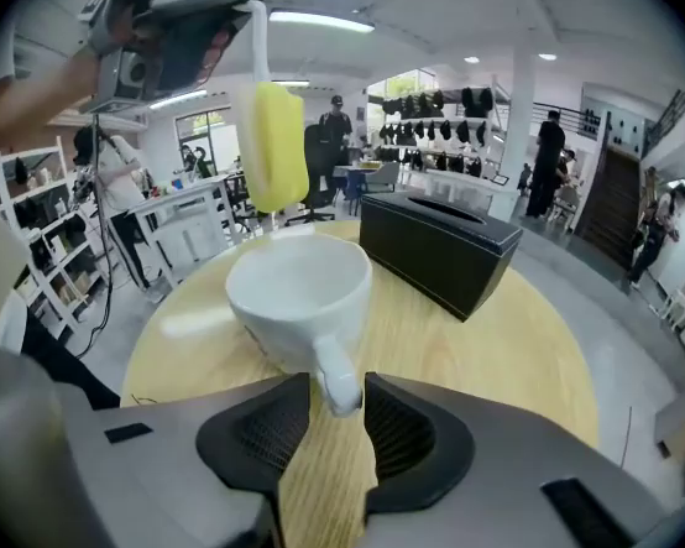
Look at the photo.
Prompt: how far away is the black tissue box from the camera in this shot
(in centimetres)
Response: 19.7

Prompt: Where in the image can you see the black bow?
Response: Not in the image

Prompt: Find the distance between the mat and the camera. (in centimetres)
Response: No mat in view

